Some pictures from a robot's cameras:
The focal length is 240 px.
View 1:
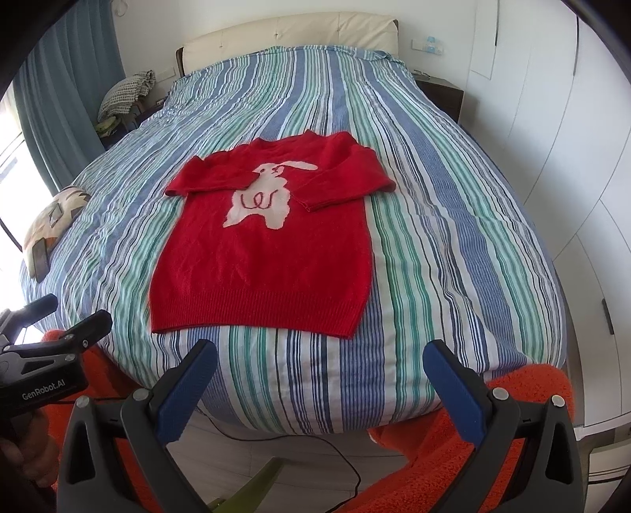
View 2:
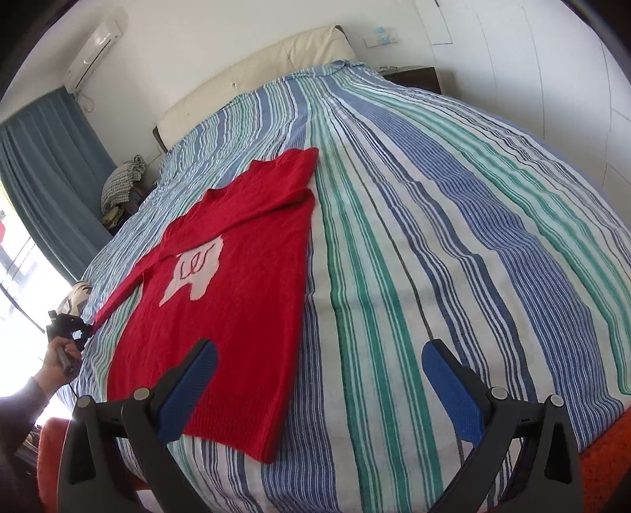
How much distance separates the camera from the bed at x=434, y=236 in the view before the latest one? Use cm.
Estimated at 35 cm.
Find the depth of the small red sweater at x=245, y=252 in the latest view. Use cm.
Depth: 28 cm.
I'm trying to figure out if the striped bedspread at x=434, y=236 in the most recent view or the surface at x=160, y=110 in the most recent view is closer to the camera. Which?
The striped bedspread at x=434, y=236 in the most recent view is the nearer one.
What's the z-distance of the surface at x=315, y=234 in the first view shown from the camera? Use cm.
Maybe 35 cm.
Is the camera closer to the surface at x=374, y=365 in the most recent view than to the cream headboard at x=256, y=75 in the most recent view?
Yes
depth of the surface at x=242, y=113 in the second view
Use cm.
Somewhere near 122 cm.
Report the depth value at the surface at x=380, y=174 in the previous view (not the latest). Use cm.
It's about 41 cm away.
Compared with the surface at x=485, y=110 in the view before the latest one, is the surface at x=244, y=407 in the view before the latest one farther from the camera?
No
